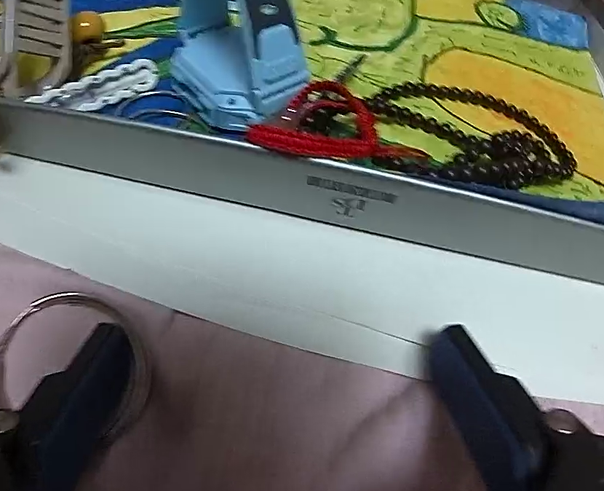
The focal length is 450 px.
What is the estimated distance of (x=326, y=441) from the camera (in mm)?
102

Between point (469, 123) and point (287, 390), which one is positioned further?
point (469, 123)

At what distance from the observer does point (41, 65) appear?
133mm

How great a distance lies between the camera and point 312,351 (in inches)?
4.52

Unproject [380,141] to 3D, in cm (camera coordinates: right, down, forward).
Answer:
(2.9, -3.8, 16.1)

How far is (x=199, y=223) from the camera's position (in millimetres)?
132

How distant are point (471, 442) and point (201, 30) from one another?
0.539 feet

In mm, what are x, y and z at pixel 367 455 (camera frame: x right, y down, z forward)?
(16, 51, 100)

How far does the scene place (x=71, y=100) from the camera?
143 mm

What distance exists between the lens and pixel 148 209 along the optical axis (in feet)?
0.434

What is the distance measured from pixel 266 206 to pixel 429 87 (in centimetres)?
9.7

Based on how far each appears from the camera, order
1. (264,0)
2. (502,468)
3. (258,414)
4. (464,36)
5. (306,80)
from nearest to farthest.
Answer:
1. (502,468)
2. (258,414)
3. (264,0)
4. (306,80)
5. (464,36)

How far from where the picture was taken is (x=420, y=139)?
6.44 inches

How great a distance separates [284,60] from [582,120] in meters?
0.160

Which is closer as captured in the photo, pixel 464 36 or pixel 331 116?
pixel 331 116

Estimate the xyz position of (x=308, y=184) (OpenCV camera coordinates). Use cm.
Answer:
(0.2, -1.6, 11.8)

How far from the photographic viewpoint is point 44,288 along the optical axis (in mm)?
112

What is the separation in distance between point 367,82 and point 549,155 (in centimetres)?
8.4

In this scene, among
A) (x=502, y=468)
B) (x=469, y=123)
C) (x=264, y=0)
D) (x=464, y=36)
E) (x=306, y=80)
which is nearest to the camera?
(x=502, y=468)

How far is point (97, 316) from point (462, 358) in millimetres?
93

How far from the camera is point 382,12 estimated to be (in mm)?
217

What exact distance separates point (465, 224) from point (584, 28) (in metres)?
0.239

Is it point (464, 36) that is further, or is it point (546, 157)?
point (464, 36)
